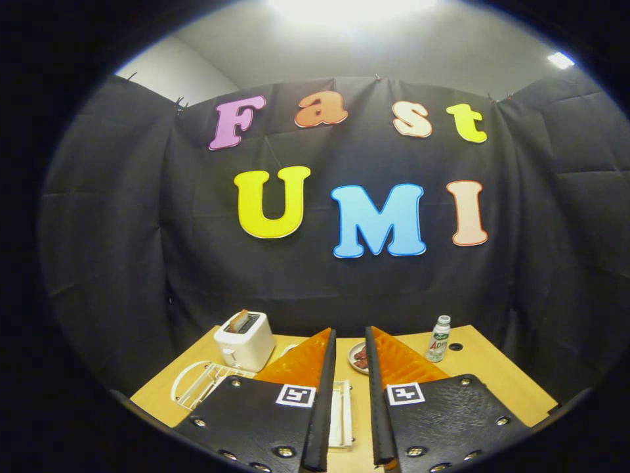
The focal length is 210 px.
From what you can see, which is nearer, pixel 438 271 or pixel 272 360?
pixel 272 360

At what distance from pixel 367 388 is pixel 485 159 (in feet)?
3.642

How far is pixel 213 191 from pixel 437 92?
1183mm

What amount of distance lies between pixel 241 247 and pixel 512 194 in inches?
47.45

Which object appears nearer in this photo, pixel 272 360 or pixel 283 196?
pixel 272 360

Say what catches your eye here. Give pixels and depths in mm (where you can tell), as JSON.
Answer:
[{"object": "white wire dish rack", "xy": [200, 382]}, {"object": "small bottle", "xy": [440, 339], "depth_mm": 478}, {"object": "white toaster", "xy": [246, 340], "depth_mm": 519}, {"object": "small plate", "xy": [357, 357], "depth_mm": 593}]

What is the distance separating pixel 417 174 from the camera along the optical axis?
28.83 inches

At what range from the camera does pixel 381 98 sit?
749 millimetres

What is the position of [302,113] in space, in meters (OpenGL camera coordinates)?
(-0.083, 0.617, -0.807)

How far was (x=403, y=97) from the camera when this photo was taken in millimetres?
731

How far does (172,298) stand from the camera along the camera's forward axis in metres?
0.884

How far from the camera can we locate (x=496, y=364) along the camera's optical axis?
1.204 ft

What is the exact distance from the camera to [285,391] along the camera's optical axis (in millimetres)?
62

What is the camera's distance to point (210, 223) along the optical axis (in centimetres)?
85.3

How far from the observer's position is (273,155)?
82.8 cm

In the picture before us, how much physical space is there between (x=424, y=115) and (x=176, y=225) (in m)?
1.247

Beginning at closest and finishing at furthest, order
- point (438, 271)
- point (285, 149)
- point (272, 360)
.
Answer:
point (272, 360), point (438, 271), point (285, 149)

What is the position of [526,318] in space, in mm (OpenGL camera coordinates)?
(931, -429, -534)
